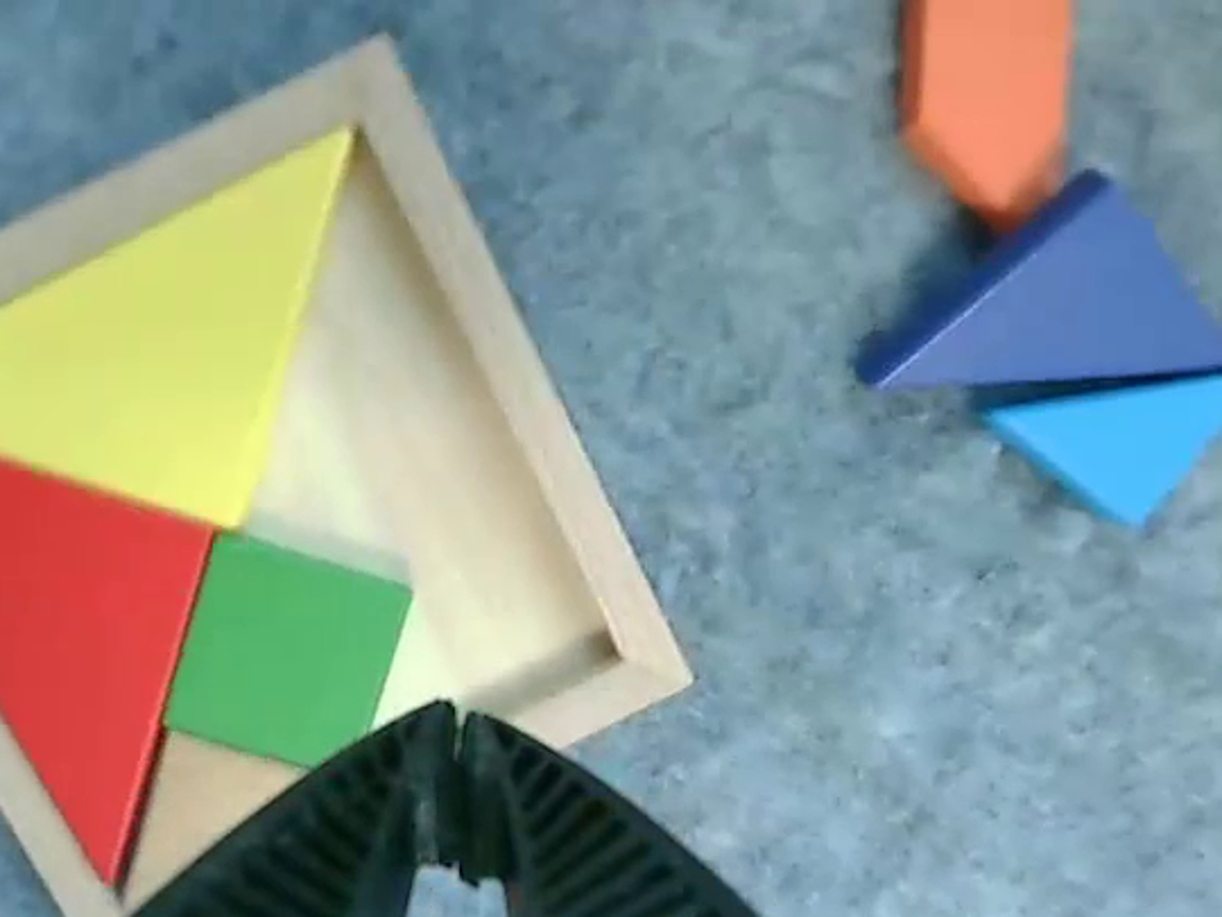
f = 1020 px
**If every pixel's x is replaced by image width minus x, does the dark blue triangle seen at (1078,295) then sit to the left or right of the green square?
a: left
b: right**
a

**Were the photo reflected across its vertical midline, where would the yellow triangle seen at (127,374) end up, right or left?
a: left
b: right**
b

**If I pad the canvas so the green square ends up centred, which side needs no padding, left or right?
a: left
b: right**
b

**Viewed from the camera, which direction does the dark blue triangle seen at (1078,295) move if it trades places with the yellow triangle seen at (127,374): right or left?
a: left
b: right**
a

